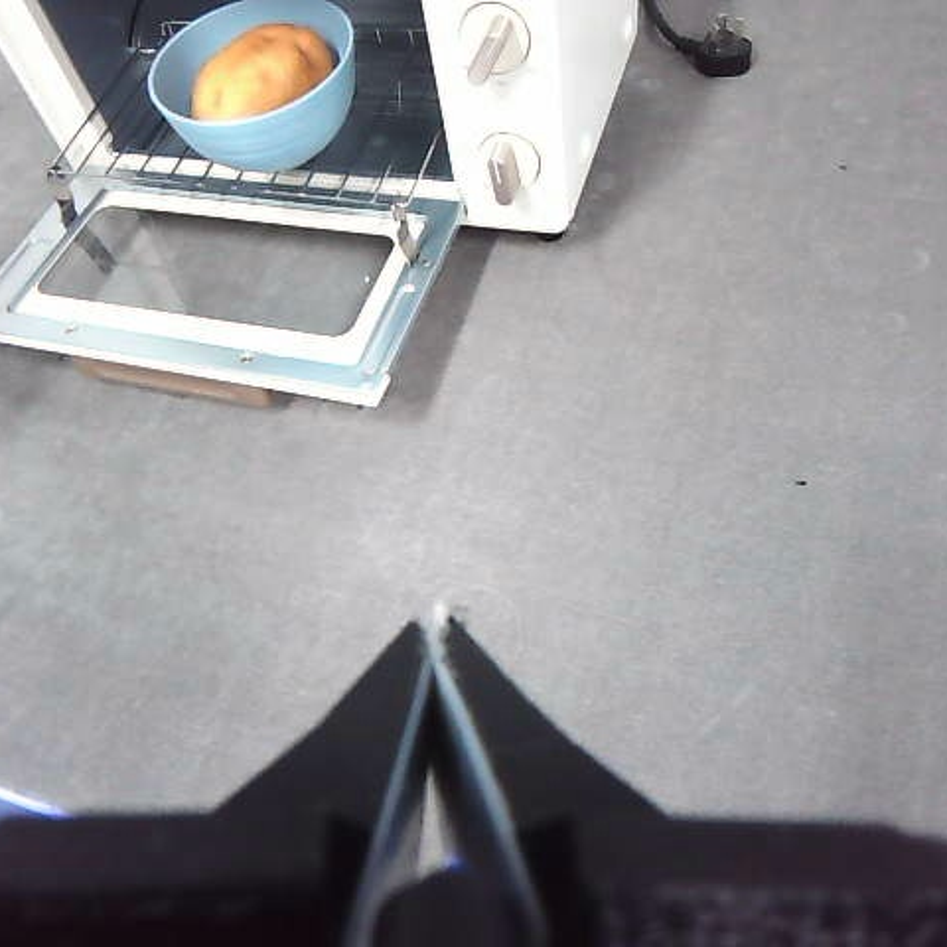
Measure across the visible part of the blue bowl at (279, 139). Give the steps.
True span ≈ 11.5 cm
Opposite edges: (148, 85), (354, 85)
Span in pixels = 354 - 148 = 206 px
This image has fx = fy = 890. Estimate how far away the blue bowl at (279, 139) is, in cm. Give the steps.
Distance from the camera = focal length × true span / span in pixels = 890 × 11.5 / 206 = 49.7 cm
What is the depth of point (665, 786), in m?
0.39
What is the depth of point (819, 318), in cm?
51.1
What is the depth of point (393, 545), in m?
0.48
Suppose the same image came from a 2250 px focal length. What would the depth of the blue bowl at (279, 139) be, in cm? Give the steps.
Distance from the camera = focal length × true span / span in pixels = 2250 × 11.5 / 206 = 125.6 cm
